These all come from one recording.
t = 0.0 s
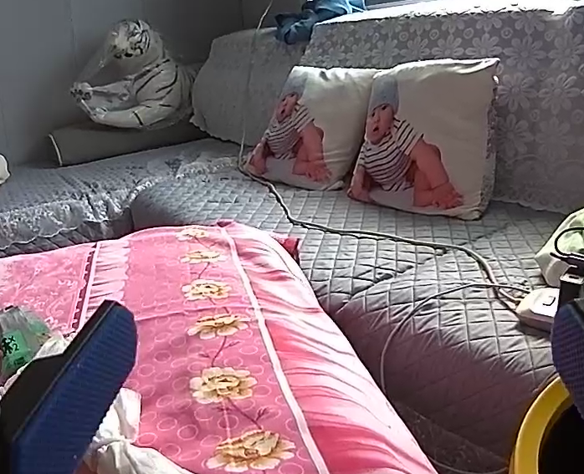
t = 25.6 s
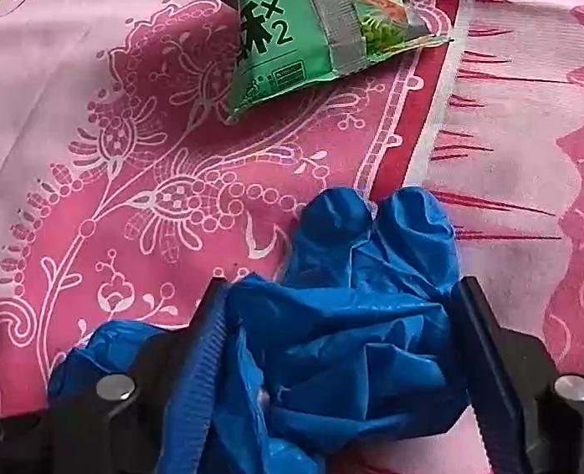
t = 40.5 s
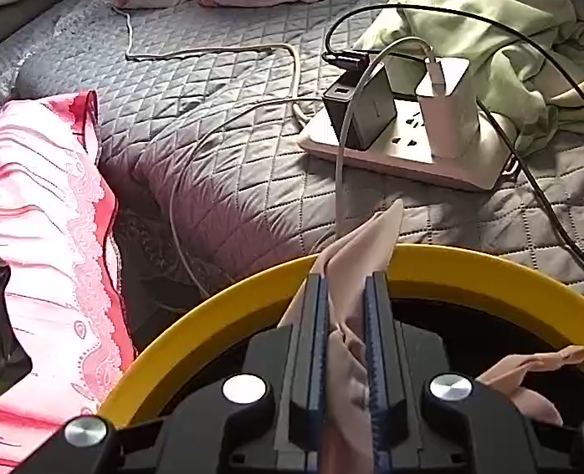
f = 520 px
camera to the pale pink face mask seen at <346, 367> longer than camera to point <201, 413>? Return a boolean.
True
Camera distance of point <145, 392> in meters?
Roughly 0.25 metres from the viewpoint.
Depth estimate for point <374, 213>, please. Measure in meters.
Close to 0.41 metres.
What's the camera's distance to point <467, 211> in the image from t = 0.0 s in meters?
The camera is 1.08 metres from point <467, 211> in the image from t = 0.0 s.
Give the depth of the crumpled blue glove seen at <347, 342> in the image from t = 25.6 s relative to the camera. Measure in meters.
It's about 0.11 metres away.
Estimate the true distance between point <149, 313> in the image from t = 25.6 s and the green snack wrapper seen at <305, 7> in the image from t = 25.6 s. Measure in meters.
Somewhere around 0.11 metres.
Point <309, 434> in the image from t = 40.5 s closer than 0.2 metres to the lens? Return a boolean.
True
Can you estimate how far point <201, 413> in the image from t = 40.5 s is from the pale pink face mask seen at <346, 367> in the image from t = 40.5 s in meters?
Best guess: 0.04 metres.
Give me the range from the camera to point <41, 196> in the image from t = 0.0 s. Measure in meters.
Around 1.59 metres.
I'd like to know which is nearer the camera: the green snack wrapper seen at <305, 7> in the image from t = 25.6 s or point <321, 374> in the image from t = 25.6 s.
That's point <321, 374> in the image from t = 25.6 s.
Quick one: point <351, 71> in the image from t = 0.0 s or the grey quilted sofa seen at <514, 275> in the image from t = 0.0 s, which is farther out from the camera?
I'd go with point <351, 71> in the image from t = 0.0 s.
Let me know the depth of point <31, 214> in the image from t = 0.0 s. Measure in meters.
Its depth is about 1.45 metres.
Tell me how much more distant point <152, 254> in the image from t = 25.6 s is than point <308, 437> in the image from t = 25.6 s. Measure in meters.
Looks like 0.05 metres.
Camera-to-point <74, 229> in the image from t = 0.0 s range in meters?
I'd say 1.50 metres.
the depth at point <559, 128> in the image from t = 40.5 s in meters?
Somewhere near 0.40 metres.
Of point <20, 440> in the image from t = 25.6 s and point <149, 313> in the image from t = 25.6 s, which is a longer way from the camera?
Point <149, 313> in the image from t = 25.6 s is the farther one.
